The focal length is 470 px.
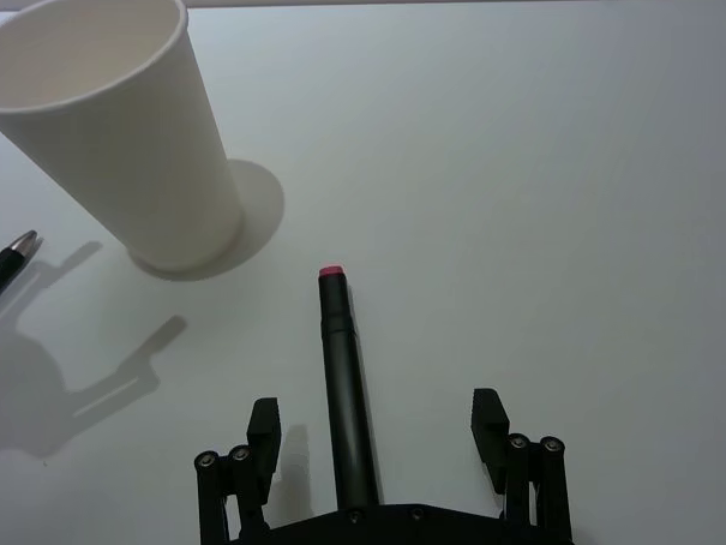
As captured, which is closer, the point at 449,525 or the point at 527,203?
the point at 449,525

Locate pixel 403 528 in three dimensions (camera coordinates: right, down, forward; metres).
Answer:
(0.009, 0.058, 0.106)

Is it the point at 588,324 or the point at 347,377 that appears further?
the point at 588,324

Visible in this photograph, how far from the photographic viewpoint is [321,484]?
0.634 ft

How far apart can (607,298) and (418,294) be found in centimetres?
9.6

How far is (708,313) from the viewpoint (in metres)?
0.23

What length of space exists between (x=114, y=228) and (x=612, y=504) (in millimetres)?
247

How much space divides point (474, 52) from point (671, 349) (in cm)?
24.7

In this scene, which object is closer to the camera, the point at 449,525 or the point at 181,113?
the point at 449,525

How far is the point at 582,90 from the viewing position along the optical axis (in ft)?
1.04

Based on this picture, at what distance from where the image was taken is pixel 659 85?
312mm

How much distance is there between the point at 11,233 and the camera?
0.29 metres

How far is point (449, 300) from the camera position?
24.4 cm

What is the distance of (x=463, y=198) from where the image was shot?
0.28m

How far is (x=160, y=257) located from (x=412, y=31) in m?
0.27

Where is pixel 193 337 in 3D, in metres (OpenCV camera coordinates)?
(-0.086, 0.033, 0.240)

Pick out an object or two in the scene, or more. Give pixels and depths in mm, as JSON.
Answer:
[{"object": "pen", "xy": [345, 378], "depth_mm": 201}]

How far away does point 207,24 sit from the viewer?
0.41 metres
